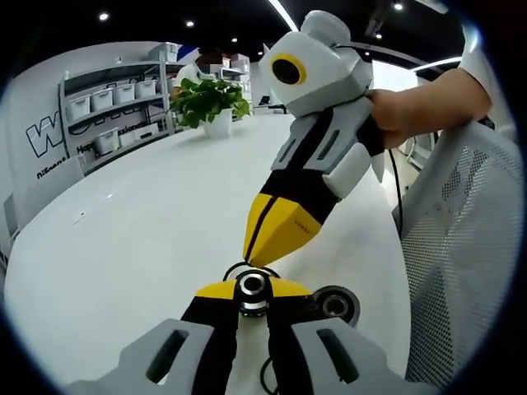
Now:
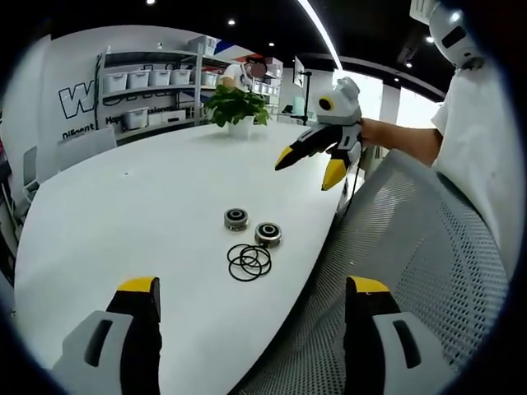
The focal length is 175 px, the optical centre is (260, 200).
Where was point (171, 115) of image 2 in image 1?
[143, 131]
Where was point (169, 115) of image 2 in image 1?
[141, 132]
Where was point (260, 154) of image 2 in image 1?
[251, 149]
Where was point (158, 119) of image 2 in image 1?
[130, 138]
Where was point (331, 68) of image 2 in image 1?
hidden
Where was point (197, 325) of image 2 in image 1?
out of view
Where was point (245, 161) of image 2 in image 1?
[235, 163]
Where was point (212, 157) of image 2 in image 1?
[187, 166]
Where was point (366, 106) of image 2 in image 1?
hidden
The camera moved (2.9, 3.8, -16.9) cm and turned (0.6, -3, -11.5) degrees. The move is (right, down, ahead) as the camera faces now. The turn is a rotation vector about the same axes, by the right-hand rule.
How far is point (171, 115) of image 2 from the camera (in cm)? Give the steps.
Match in image 1: (143, 131)
Lens distortion: too large to triangulate
Depth ≈ 215.2 cm
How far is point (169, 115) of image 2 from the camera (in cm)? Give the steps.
Match in image 1: (141, 132)
Lens distortion: too large to triangulate
Depth ≈ 212.0 cm
